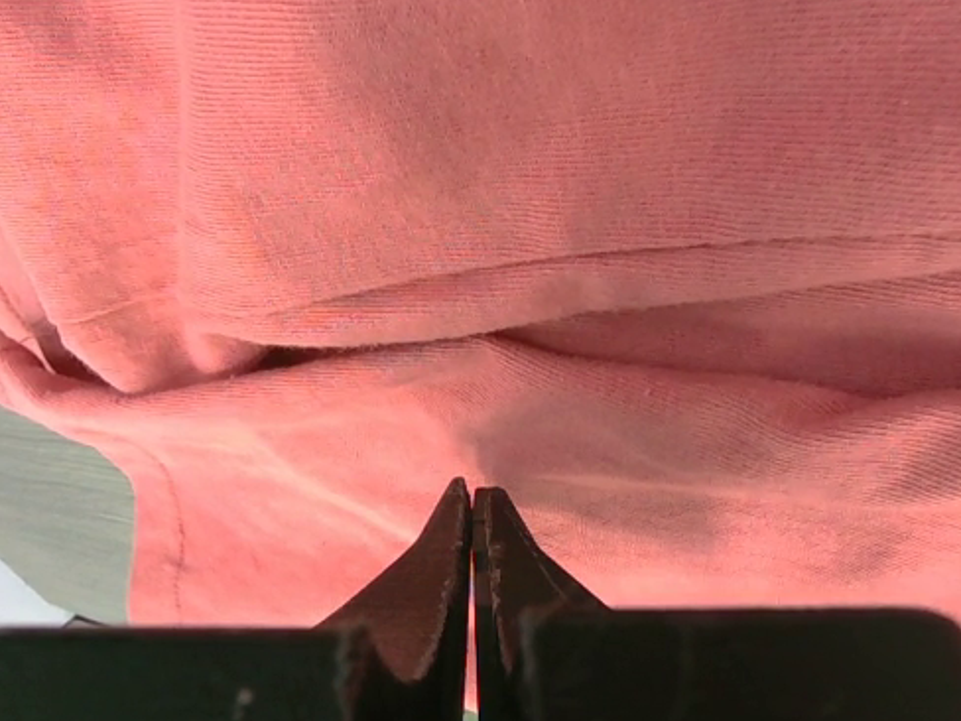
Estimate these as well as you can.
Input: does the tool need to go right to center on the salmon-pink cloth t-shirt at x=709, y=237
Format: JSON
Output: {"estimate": true}
